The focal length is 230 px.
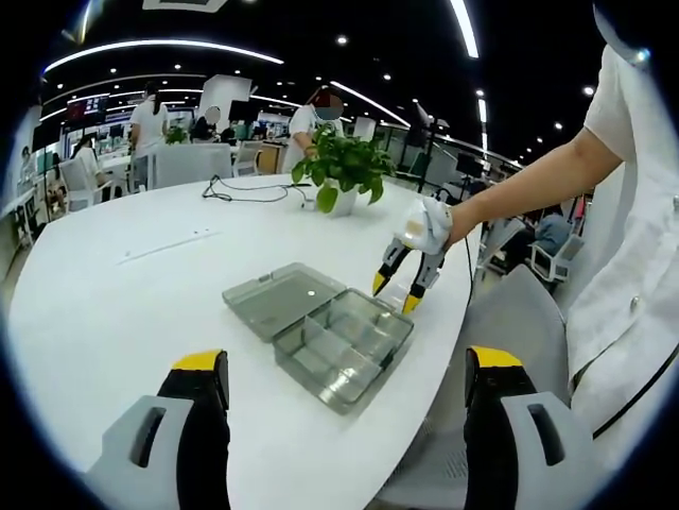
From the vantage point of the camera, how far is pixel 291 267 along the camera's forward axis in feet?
1.277

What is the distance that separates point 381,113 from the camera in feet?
15.979

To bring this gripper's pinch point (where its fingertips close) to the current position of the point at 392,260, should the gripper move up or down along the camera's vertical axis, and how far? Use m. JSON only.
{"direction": "up", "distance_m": 0.047}

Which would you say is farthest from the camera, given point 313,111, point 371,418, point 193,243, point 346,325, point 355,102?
point 355,102

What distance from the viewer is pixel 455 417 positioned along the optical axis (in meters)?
0.196

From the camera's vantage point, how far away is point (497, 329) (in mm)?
286

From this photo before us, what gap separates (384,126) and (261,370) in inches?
236.09

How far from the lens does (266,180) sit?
111.4 centimetres

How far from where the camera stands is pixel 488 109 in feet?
10.427

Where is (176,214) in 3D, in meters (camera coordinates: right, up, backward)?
(-0.520, 0.123, -0.544)

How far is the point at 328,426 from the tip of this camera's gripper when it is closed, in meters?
0.144

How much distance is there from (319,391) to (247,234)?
1.416ft

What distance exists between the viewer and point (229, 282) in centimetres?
35.6

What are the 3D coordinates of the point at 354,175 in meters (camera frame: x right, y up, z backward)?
(0.034, 0.251, -0.691)

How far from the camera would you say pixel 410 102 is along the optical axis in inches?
163.46

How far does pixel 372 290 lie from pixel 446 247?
0.152 meters

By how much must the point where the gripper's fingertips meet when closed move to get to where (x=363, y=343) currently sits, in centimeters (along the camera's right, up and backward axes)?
(2.4, -7.1, -18.8)

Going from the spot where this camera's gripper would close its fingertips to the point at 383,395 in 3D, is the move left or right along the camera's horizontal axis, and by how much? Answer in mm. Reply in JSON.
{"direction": "right", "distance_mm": 44}

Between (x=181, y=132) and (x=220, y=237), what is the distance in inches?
110.61

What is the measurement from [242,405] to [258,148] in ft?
10.250

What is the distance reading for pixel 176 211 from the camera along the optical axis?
0.556m

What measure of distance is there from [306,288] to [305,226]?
0.314 metres

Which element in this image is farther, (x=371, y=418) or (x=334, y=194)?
(x=334, y=194)

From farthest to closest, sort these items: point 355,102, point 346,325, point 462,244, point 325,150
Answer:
point 355,102 → point 462,244 → point 325,150 → point 346,325

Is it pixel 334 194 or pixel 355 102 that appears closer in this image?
pixel 334 194

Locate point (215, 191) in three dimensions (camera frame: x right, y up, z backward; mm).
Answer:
(-531, 256, -792)

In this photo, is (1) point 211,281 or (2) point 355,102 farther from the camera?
(2) point 355,102
